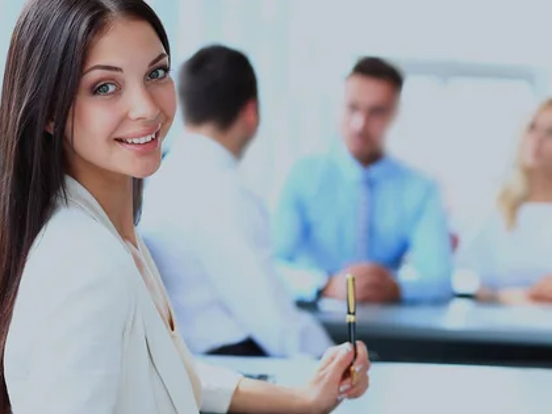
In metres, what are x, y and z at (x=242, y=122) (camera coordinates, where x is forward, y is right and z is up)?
(3.49, -0.10, 0.24)

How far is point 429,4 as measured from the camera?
652 centimetres

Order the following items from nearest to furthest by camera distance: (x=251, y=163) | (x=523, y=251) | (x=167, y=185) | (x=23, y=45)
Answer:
(x=23, y=45), (x=167, y=185), (x=523, y=251), (x=251, y=163)

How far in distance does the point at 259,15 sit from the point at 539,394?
12.4 feet

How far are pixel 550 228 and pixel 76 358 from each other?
3.44m

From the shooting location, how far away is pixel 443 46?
258 inches

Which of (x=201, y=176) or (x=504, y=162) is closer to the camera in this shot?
(x=201, y=176)

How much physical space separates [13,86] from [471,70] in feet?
16.9

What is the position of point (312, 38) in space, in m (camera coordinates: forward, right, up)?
(6.27, 0.19, 0.88)

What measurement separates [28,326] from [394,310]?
2.74m

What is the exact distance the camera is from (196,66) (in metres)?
3.65

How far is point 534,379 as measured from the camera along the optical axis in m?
2.63

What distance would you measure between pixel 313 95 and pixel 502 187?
5.63 feet

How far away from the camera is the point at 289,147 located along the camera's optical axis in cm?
615

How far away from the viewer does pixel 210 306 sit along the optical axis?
3223mm

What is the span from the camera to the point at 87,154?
5.59ft

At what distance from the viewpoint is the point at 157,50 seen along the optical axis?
172cm

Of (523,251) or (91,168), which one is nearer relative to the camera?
(91,168)

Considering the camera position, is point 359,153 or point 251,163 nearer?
point 359,153

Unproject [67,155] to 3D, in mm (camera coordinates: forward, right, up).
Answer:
(1757, -303, 75)

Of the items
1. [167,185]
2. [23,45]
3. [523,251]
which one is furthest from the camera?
[523,251]

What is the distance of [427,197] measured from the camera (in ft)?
15.7

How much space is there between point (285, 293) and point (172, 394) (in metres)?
1.63
